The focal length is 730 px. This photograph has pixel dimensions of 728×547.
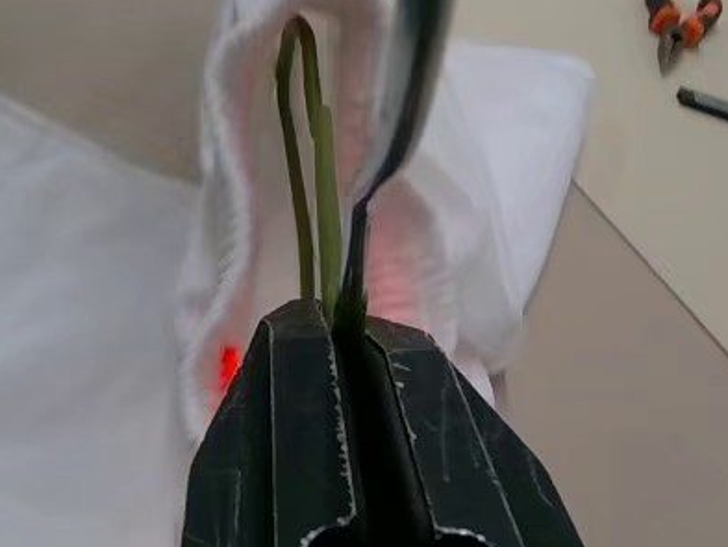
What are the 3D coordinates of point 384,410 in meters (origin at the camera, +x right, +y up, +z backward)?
(0.002, -0.013, -0.070)

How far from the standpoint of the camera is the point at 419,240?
13.9cm

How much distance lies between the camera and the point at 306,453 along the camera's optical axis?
0.205 ft

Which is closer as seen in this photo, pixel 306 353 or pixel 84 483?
pixel 306 353

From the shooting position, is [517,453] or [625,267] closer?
[517,453]

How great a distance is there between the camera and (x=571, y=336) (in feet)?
1.01

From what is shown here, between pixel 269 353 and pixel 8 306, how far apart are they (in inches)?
7.77

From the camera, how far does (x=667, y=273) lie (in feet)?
1.15

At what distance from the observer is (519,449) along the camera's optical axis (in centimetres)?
6.8

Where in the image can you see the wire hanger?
[326,201]

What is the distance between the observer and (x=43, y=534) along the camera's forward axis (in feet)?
0.65

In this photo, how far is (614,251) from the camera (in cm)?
35.6

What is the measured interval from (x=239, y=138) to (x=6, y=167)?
0.19 metres

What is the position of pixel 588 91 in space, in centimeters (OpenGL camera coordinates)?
(11.3, 9.3, -38.7)

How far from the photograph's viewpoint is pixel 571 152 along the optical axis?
1.179ft

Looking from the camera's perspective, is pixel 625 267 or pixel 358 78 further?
pixel 625 267

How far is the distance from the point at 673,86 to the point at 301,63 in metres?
0.42
